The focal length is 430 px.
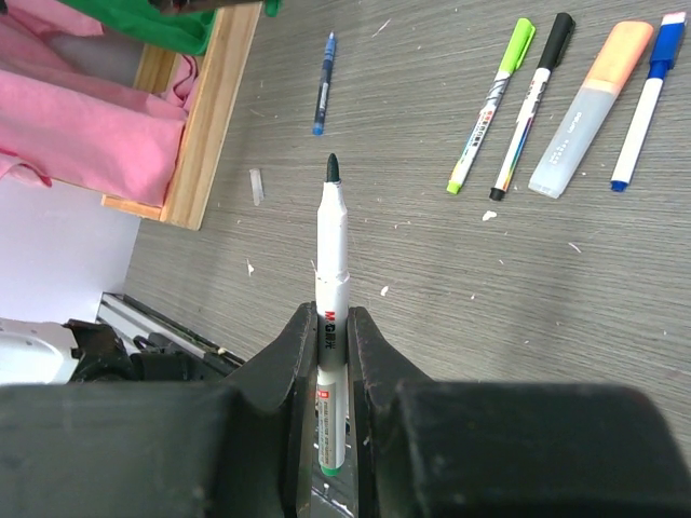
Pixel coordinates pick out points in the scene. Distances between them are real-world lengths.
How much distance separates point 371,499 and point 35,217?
2.454 feet

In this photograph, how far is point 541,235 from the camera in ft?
0.959

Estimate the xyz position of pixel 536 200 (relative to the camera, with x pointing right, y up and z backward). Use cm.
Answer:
(13.9, 4.5, -29.9)

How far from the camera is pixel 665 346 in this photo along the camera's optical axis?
0.780 ft

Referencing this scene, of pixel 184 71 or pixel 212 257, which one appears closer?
pixel 212 257

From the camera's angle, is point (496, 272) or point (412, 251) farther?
point (412, 251)

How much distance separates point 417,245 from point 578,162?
0.429ft

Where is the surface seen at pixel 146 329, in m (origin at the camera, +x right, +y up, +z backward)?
(-0.282, -0.096, -0.616)

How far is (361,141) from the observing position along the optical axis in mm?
417

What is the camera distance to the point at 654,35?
0.884 ft

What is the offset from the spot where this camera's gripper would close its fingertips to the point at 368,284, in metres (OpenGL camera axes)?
(0.028, 0.000, -0.230)

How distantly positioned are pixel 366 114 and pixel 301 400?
0.387 m

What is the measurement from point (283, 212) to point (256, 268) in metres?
0.072

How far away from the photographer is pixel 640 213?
0.843 feet

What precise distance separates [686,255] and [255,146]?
442 millimetres

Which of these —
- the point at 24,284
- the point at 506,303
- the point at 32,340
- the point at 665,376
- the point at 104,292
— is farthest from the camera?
the point at 104,292

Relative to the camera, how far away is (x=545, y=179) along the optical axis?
0.935ft

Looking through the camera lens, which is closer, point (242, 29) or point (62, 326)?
point (62, 326)

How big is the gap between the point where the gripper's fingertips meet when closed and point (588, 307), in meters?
0.198

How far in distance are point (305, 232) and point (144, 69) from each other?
1.549 ft

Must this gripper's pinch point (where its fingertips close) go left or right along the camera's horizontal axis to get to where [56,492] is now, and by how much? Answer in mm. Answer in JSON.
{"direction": "left", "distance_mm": 17}

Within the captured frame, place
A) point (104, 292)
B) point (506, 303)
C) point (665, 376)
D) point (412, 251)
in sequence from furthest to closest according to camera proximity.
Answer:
point (104, 292)
point (412, 251)
point (506, 303)
point (665, 376)

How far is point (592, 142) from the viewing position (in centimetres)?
28.1

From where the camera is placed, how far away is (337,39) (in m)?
0.467

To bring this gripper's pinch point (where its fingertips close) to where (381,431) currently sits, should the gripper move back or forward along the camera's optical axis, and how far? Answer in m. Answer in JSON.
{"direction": "back", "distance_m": 0.102}

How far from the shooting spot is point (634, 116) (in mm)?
263

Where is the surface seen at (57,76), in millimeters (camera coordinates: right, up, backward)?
(-363, 242, -541)
